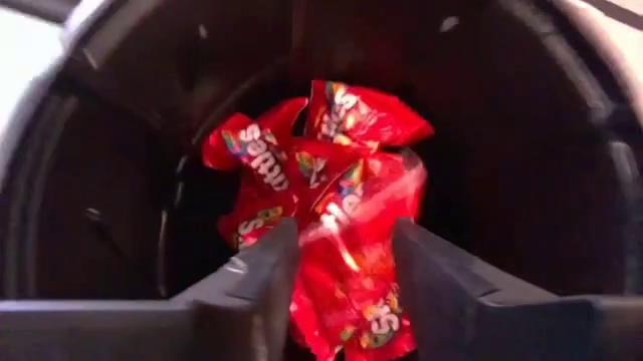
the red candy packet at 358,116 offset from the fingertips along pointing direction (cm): 6
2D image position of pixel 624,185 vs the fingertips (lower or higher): higher
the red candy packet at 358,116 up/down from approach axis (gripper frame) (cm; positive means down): -3
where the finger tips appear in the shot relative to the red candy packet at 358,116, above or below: below
